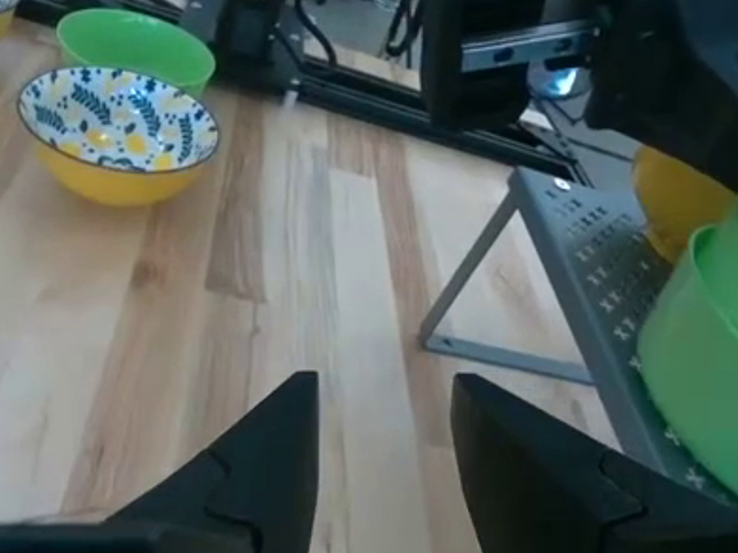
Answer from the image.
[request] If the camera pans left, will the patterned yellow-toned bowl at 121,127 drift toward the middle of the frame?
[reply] yes
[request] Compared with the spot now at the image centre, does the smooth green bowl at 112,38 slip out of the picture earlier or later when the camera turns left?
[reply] later
